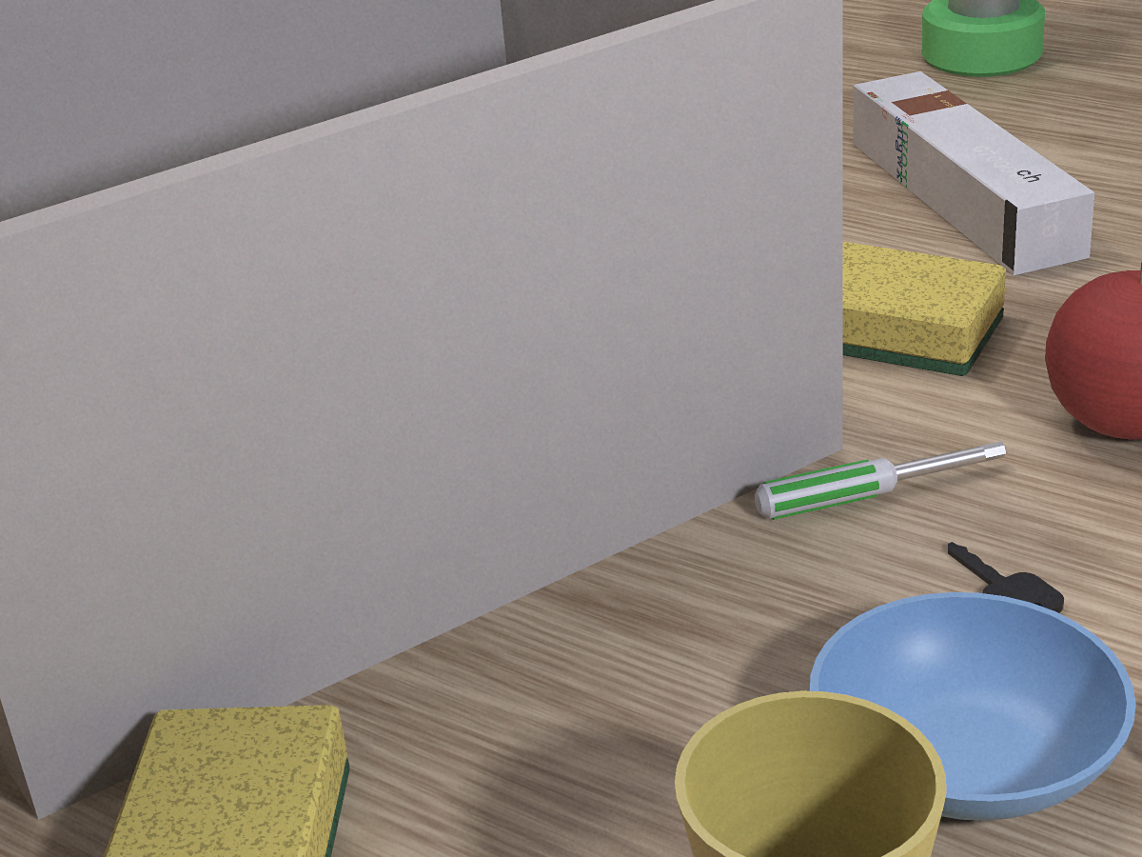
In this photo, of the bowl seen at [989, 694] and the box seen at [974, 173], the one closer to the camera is the bowl.
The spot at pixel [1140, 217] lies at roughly 1001 mm from the camera.
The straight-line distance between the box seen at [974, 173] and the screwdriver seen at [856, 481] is 262 mm.
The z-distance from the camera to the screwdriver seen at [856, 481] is 784 mm.
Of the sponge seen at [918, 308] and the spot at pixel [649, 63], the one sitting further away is the sponge seen at [918, 308].
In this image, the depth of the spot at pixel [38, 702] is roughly 644 mm.
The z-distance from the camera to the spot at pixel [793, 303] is 773 mm.
